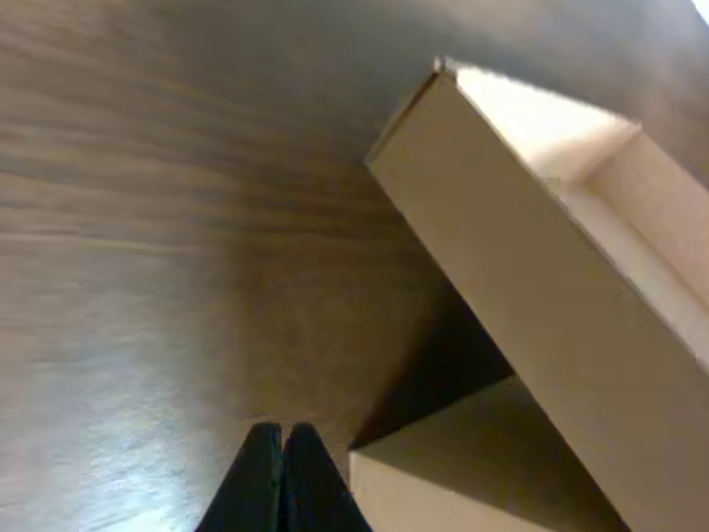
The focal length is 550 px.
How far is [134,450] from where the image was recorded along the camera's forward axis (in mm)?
138

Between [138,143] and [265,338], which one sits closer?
[138,143]

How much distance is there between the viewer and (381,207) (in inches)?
8.36

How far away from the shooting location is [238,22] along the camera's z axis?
158 millimetres

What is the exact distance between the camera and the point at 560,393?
135mm

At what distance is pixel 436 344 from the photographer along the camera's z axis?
0.244 metres

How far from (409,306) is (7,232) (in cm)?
15.5

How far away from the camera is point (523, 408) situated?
24.4 cm

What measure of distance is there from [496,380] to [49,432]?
0.220 m

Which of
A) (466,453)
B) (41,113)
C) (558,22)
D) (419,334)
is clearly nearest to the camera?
(41,113)

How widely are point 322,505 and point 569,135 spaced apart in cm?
23.4

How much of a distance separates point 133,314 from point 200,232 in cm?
3.0

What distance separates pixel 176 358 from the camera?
0.483 feet

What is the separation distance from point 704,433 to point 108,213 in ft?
0.466

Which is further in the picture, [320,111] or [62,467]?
[320,111]

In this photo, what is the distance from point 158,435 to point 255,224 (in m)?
0.067

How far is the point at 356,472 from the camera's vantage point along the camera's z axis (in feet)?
0.667

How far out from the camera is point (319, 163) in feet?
0.610

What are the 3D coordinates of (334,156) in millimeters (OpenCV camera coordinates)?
(-7, -38, 192)

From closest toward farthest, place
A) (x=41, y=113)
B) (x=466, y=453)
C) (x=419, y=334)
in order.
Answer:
1. (x=41, y=113)
2. (x=466, y=453)
3. (x=419, y=334)

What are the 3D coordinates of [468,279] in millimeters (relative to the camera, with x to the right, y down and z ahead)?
(29, 3, 145)

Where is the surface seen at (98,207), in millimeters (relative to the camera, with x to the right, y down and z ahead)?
(-63, -14, 128)
